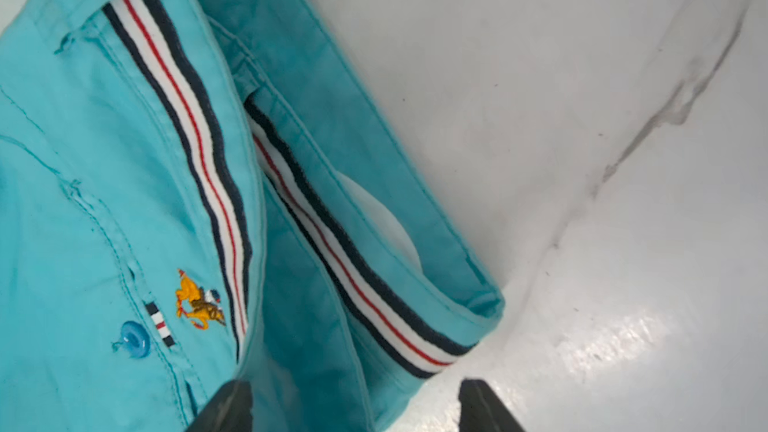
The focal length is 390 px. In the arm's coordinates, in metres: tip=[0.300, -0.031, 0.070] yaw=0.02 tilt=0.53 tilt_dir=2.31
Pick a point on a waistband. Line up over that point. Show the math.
Waistband: pixel (200, 146)
Spot straight below the gripper: (401, 335)
Gap right in the picture ≈ -0.055 m
Gap up in the picture ≈ 0.058 m
Picture right, in the arm's axes = (cos(yaw), sin(yaw)) = (cos(0.02), sin(0.02)) = (1.000, 0.020)
Picture up, in the arm's axes = (-sin(yaw), cos(yaw)) = (-0.020, 1.000)
Move = gap right · picture right + gap up · picture up = -0.055 · (1.000, 0.020) + 0.058 · (-0.020, 1.000) = (-0.056, 0.057) m
Goal = tip + move = (0.300, -0.031) + (-0.056, 0.057) = (0.244, 0.026) m
Length of the move = √((-0.056)² + 0.057²) = 0.080 m
Lined up before the move (within 0.02 m)? 0.080 ≥ 0.02, so no
